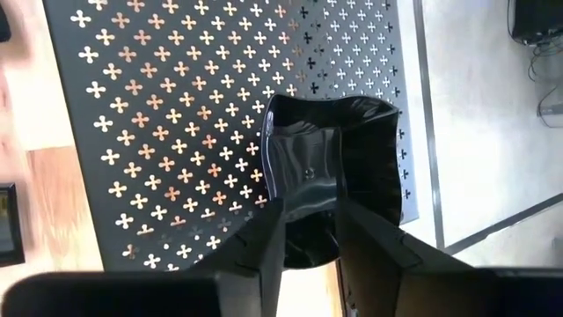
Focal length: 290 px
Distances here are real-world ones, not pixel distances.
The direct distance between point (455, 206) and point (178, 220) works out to 186.3cm.
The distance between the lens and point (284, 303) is 32.5cm.
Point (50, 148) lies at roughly 22.8cm from the camera.
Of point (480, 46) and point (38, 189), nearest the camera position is point (38, 189).
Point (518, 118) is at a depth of 195.0cm.
